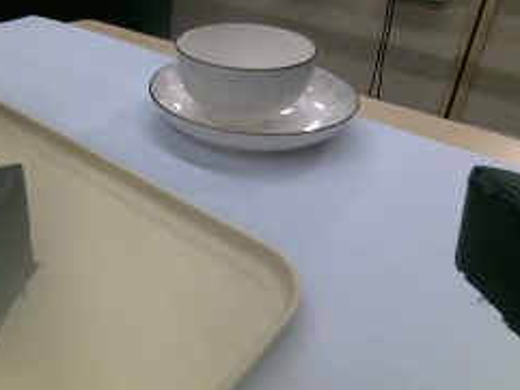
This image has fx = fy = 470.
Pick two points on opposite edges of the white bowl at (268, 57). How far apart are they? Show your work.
Actual span ≈ 9.9 cm
Edge pixels: (180, 75), (309, 75)
Apparent span = 309 - 180 = 129 px
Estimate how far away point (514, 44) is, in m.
1.297
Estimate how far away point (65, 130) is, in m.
0.398
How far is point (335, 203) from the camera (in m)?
0.320
